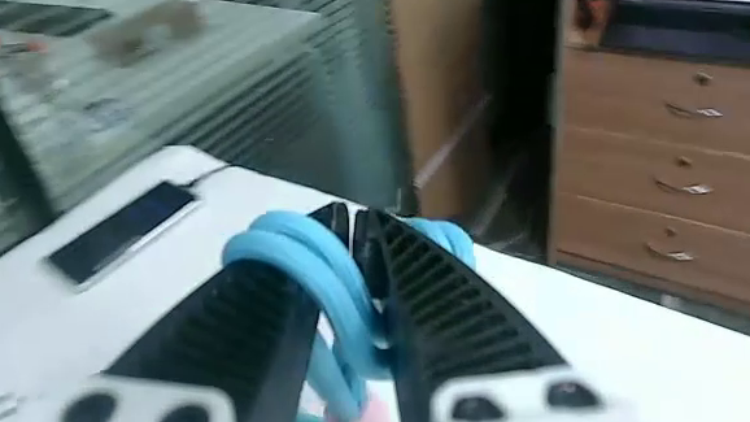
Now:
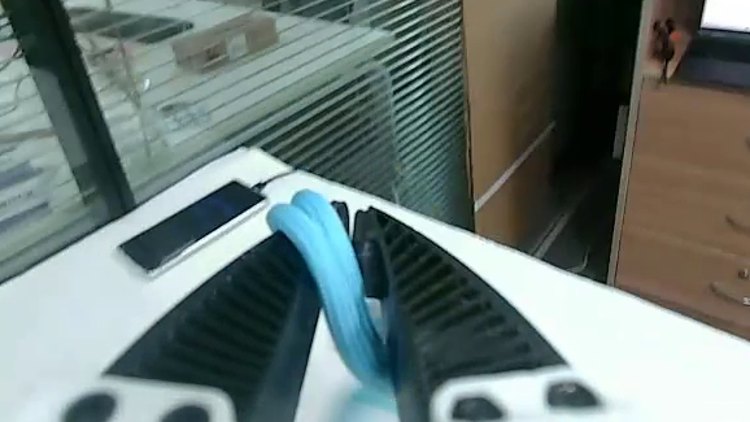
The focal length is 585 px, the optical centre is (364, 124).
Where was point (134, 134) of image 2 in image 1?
[52, 138]
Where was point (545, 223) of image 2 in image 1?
[485, 196]
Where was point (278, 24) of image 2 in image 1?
[203, 10]
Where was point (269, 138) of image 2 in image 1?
[200, 132]
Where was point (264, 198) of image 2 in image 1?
[201, 194]
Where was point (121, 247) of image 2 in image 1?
[49, 258]
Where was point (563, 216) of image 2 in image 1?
[500, 187]
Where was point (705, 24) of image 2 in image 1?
out of view
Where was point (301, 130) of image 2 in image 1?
[236, 119]
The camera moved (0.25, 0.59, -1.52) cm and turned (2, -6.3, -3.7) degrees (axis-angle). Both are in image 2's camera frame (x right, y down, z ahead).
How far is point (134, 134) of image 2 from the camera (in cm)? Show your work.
Match in image 1: (52, 138)
Lens distortion: small
Without the rotation = (52, 138) rotated by (-2, 6.3, 3.7) degrees = (129, 140)
Parallax in y = 140 − 134 = 6 px, too small to triangulate
Depth by eye ≈ 73.6 cm
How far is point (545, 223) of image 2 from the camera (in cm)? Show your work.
Match in image 1: (485, 196)
Lens distortion: small
Without the rotation = (485, 196) rotated by (-2, 6.3, 3.7) degrees = (549, 229)
Parallax in y = 229 − 223 = 6 px, too small to triangulate
Depth by eye ≈ 167.0 cm
